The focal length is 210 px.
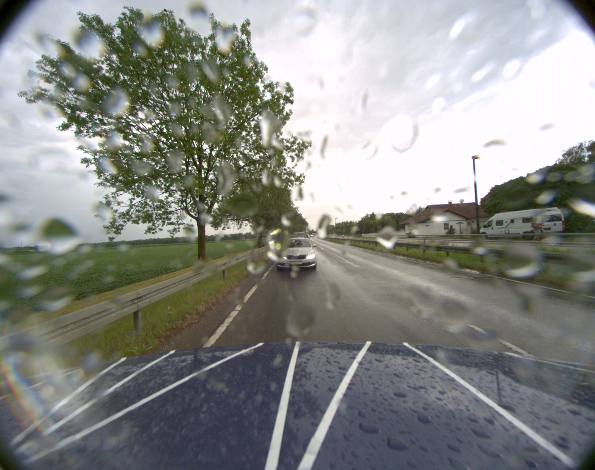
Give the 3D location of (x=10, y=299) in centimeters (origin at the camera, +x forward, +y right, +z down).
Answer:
(1076, -1483, 319)

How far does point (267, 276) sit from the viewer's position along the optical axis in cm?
849

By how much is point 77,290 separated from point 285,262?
519 inches

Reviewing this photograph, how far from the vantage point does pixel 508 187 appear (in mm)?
22621

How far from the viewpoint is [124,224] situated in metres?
10.8

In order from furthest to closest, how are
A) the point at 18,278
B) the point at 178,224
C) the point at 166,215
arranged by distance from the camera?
the point at 18,278
the point at 178,224
the point at 166,215

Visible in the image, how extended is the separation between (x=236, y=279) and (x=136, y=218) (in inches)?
407

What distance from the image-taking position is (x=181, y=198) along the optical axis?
14.5 metres

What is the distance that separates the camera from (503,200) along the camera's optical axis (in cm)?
2268

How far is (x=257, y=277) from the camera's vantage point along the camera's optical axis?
8.49m

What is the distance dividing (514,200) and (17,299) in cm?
3796

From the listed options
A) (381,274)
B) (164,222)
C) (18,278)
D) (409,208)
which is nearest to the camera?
(381,274)

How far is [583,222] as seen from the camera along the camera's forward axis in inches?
655

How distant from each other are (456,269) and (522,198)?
65.0ft

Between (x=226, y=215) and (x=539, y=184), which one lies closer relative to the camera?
(x=539, y=184)

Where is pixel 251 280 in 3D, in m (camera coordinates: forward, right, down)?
(7.88, -1.77, 1.63)

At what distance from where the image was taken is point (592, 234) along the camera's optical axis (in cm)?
1611

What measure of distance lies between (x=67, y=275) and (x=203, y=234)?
49.8ft

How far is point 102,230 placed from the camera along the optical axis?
11140 mm

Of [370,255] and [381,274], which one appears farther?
[370,255]

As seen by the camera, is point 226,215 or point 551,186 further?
point 226,215

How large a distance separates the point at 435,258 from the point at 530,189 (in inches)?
732

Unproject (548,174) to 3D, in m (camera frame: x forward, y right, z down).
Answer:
(19.29, 23.09, -5.75)
